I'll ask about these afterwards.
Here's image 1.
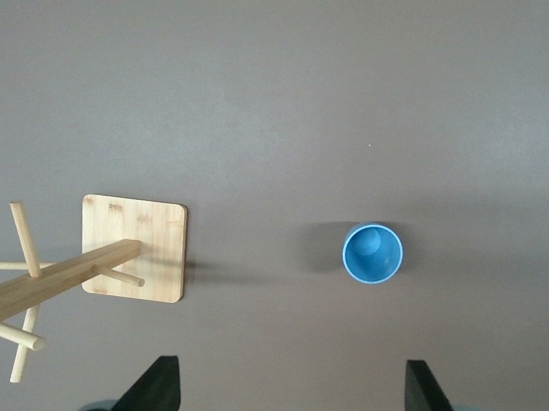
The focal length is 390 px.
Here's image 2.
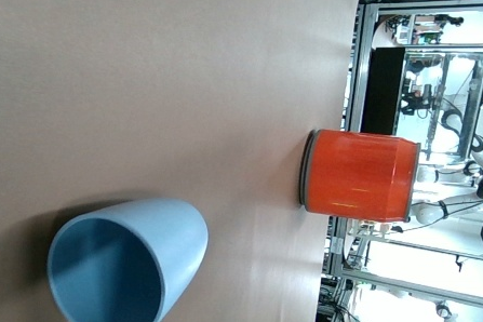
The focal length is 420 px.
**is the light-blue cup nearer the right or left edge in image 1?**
right

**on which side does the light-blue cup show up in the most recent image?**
left

